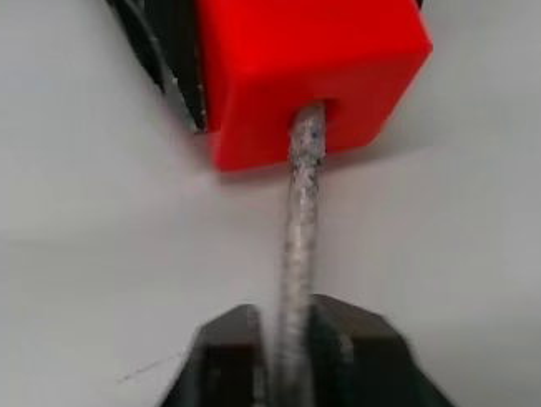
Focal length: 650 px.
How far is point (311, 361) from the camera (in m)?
0.090
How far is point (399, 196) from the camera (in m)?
0.109
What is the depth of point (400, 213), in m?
0.108
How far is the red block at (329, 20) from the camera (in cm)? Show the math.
Physical span ≈ 3.0 cm
Endpoints: (203, 35), (417, 10)
Span in pixels = √((417 - 203)² + (35 - 10)²) = 215 px
Depth = focal length × physical span / span in pixels = 650 × 3.0 / 215 = 9.1 cm
